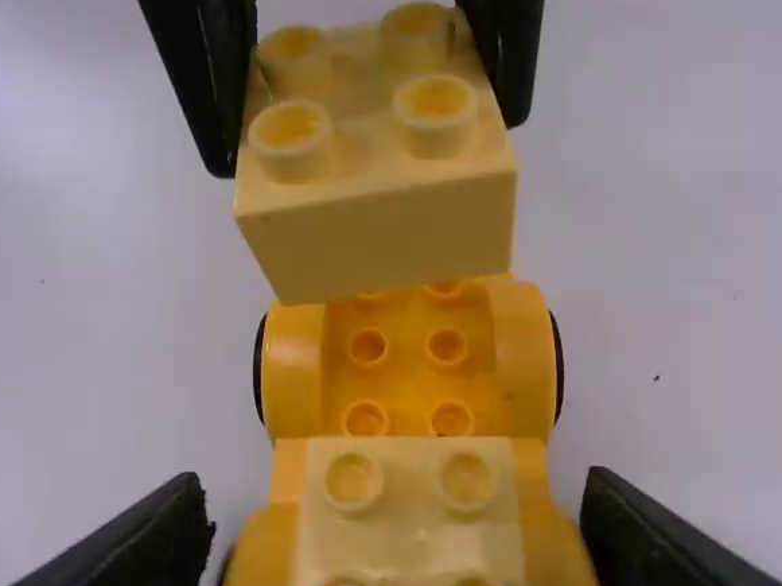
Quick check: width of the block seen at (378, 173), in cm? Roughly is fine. ~3 centimetres
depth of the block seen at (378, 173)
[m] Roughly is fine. ~0.06 metres
